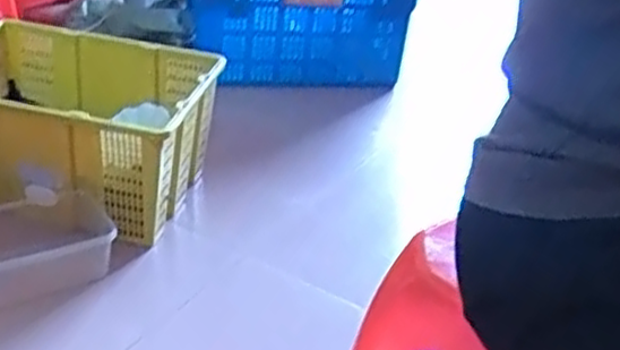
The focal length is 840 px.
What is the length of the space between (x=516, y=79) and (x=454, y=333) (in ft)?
0.689

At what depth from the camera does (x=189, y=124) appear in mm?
1591

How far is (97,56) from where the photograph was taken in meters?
1.728

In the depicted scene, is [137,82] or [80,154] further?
[137,82]

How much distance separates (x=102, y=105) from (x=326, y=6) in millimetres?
723

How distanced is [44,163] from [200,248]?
1.231 ft

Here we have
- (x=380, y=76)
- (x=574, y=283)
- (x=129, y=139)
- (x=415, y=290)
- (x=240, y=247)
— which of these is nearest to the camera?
(x=574, y=283)

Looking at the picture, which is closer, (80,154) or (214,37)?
(80,154)

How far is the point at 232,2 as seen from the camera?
212.2 centimetres

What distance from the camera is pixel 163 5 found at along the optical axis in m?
2.357

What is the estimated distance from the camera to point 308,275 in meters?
1.489

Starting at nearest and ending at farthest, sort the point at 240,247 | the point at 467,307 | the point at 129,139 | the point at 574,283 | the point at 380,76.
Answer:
the point at 574,283 → the point at 467,307 → the point at 129,139 → the point at 240,247 → the point at 380,76

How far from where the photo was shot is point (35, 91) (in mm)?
1692

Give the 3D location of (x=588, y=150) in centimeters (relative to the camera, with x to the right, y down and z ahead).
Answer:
(17.4, -1.6, 53.4)

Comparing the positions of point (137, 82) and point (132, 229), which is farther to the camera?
point (137, 82)

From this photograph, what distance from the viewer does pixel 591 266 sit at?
0.543 metres

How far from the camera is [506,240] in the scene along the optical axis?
0.608 m

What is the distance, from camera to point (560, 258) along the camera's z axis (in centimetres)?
56.6

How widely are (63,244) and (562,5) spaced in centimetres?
116.6

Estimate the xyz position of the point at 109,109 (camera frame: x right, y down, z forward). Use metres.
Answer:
(-0.418, -0.137, 1.738)

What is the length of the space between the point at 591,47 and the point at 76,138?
111.3 cm

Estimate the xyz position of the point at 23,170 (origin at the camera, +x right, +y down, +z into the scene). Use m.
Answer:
(-0.501, -0.008, 1.453)

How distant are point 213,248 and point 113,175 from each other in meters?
0.335
